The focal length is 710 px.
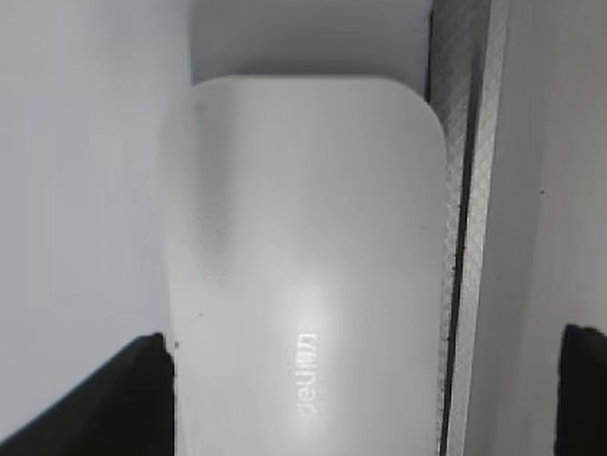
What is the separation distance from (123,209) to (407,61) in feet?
0.275

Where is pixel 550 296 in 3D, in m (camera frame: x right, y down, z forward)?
(0.069, 0.019, 0.193)

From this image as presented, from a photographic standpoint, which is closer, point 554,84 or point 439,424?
point 554,84

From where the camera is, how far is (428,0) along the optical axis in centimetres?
16.3

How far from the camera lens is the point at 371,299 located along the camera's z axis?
16.2 cm

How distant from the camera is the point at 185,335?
0.546 feet

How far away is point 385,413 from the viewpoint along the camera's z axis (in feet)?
0.571

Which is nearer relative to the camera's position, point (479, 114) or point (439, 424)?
point (479, 114)

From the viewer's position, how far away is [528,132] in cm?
17.6

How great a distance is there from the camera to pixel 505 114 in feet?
0.572

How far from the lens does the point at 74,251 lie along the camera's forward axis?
19.9 centimetres

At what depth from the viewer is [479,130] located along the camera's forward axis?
0.565 ft

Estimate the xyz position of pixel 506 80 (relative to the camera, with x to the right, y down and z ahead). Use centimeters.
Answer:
(5.0, -3.6, 17.1)

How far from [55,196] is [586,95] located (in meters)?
0.139

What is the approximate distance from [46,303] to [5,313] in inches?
0.50

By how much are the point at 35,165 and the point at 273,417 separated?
8.9cm

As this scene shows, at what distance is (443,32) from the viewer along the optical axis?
0.543 ft

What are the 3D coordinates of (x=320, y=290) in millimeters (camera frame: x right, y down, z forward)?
(4, 14, 161)
